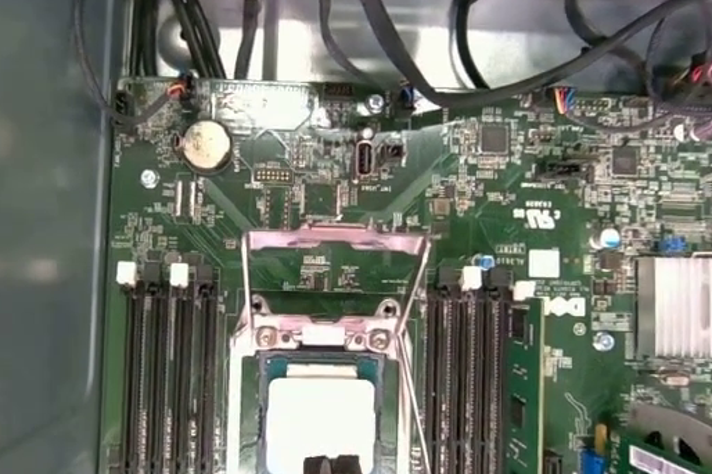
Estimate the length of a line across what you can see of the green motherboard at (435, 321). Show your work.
Real span ≈ 22.8 cm
Opposite edges: (105, 318), (641, 324)
Span in the image = √((641 - 105)² + (324 - 318)²) = 536 px
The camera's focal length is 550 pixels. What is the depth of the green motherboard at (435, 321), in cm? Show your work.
Distance = focal length × real span / span in the image = 550 × 22.8 / 536 = 23.4 cm
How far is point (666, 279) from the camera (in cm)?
22.6
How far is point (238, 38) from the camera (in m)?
0.254
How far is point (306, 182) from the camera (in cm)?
23.4
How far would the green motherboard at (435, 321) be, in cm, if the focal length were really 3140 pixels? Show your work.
Distance = focal length × real span / span in the image = 3140 × 22.8 / 536 = 133.6 cm
